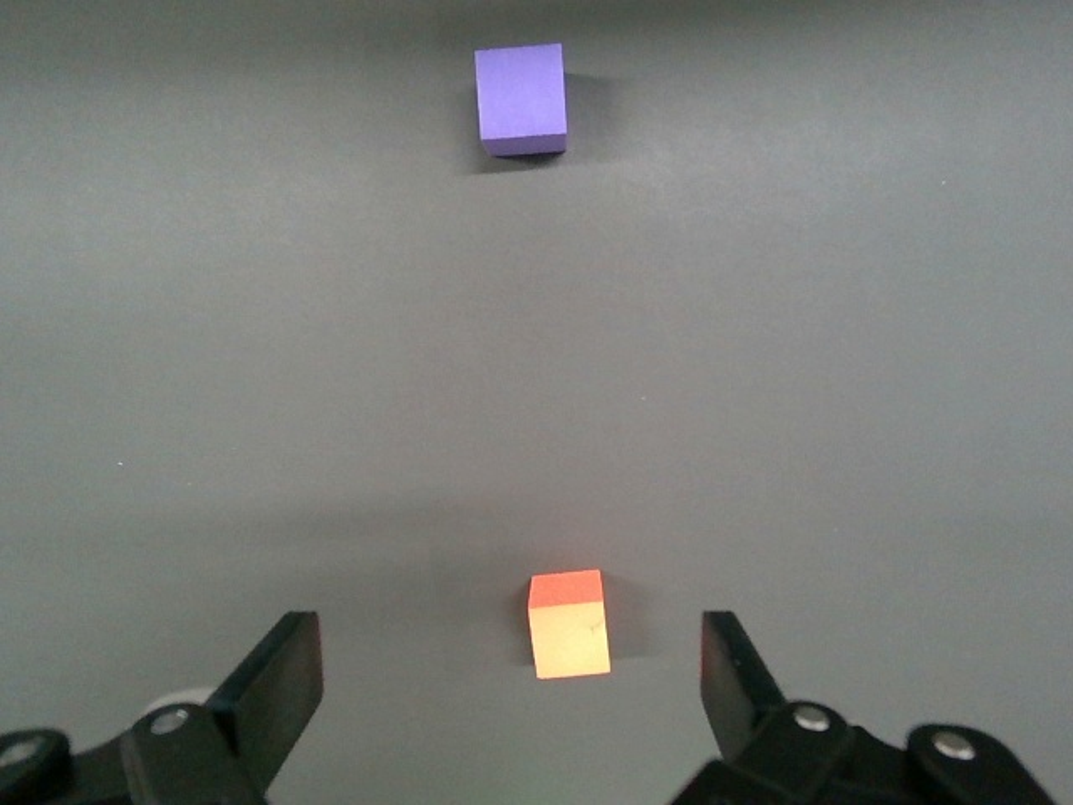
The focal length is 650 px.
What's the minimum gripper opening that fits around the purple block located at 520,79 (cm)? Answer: 6.1
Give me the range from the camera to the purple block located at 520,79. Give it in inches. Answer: 17.7
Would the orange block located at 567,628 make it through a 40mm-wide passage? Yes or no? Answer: no
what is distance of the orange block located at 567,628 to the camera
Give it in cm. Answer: 52.4
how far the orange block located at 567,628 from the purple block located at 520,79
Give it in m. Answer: 0.416
